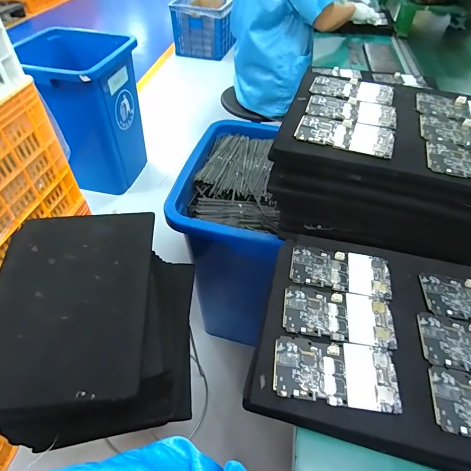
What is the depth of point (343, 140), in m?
0.449
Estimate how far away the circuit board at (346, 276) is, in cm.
44.0
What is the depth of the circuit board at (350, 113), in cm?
49.1
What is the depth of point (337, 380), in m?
0.347
